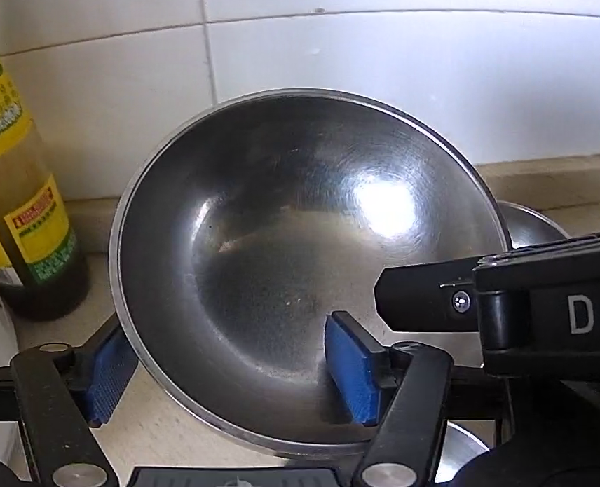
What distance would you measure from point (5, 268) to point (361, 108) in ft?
0.813

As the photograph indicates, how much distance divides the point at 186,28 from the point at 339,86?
0.106 meters

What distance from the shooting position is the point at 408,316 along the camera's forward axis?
128mm

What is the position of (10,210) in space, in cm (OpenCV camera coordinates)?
(-16.6, -1.7, 26.9)

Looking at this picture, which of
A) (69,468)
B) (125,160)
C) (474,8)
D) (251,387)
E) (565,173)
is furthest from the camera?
(565,173)

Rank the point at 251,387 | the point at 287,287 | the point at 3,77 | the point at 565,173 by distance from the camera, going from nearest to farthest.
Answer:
the point at 251,387 < the point at 287,287 < the point at 3,77 < the point at 565,173

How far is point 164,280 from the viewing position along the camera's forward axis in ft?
0.485

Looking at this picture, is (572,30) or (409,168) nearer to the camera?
(409,168)

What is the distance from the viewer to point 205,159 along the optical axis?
163 mm

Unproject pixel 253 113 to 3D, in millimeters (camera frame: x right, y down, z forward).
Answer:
(-15, -42, 166)

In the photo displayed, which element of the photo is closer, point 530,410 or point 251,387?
point 530,410

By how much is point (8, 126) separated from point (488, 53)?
307mm

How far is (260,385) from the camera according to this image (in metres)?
0.147

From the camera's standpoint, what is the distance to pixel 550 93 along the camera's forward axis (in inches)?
13.95

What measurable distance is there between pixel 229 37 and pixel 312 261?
0.617 feet

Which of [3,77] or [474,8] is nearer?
[3,77]

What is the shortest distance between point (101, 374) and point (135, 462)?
7.63 inches

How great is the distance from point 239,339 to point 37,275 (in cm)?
21.2

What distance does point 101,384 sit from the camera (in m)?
0.108

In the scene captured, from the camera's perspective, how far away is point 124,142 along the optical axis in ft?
1.117

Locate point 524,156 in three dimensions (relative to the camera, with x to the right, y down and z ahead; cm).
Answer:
(18.4, -6.6, 39.3)

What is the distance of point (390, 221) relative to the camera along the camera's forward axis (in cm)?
17.5

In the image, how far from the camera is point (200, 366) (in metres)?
0.140
